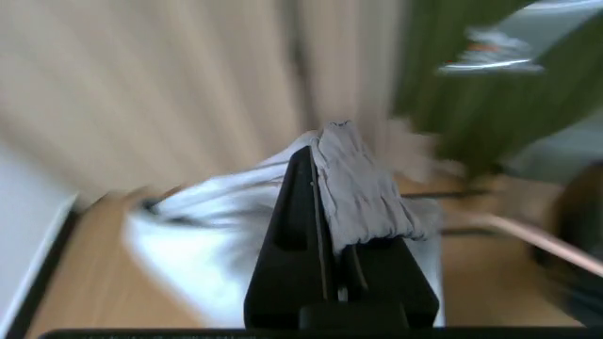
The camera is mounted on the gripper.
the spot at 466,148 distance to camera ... 81 cm
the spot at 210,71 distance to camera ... 90 cm
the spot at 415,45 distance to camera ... 76 cm
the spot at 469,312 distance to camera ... 98 cm
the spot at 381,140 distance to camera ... 108 cm
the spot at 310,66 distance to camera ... 90 cm
